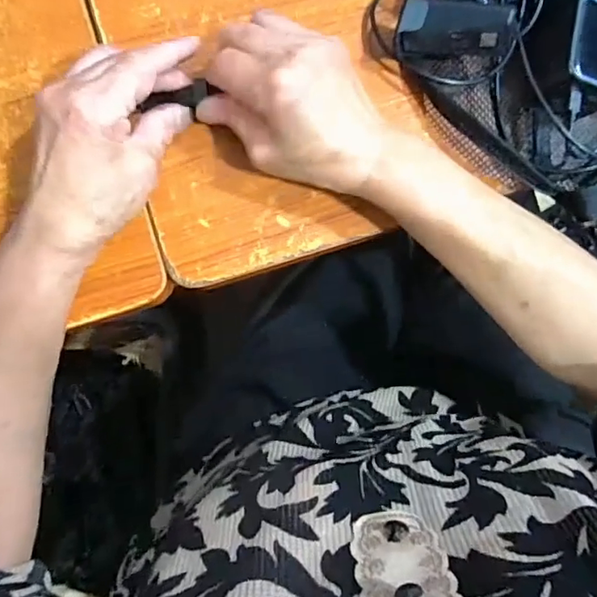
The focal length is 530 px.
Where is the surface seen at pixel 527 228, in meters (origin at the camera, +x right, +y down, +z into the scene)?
(0.140, -0.044, 0.309)

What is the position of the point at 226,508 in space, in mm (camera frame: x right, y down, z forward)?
(-36, 107, 287)

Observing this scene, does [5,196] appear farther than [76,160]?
Yes

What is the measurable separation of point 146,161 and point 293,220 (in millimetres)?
102

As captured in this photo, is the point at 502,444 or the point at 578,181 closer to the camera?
the point at 502,444

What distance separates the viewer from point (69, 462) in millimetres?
786

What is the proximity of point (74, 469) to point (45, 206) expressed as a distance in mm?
597

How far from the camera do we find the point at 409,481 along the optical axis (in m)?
0.282

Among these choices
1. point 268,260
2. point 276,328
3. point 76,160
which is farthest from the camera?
point 276,328

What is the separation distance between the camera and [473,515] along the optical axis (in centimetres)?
25.2

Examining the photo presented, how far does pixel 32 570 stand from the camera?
12.82 inches

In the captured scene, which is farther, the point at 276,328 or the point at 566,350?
the point at 276,328

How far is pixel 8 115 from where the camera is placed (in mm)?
354

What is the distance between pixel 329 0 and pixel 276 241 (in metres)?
0.185

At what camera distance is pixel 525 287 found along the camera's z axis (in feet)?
1.002

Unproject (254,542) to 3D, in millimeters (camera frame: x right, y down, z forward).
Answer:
(-20, 110, 255)

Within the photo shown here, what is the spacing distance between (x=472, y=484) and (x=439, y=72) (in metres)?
0.282

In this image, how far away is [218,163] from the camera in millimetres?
354

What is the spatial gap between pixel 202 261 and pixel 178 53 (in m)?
0.130

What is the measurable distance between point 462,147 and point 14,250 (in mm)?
293

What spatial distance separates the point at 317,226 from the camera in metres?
0.357

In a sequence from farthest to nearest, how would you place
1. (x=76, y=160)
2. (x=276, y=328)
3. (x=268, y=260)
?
(x=276, y=328)
(x=268, y=260)
(x=76, y=160)

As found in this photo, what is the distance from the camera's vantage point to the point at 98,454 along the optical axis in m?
0.794
